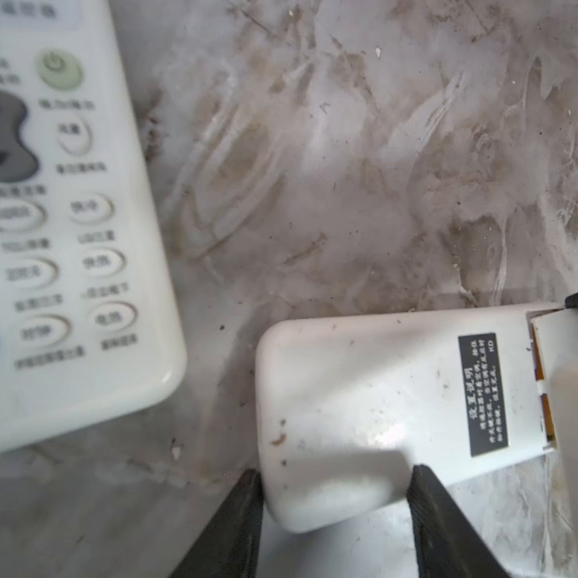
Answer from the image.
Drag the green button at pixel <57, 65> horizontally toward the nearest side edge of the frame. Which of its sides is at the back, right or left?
right

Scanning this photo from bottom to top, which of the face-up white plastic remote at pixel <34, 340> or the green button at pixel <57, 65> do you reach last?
the green button

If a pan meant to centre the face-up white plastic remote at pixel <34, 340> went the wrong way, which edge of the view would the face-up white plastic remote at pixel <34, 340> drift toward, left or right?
left

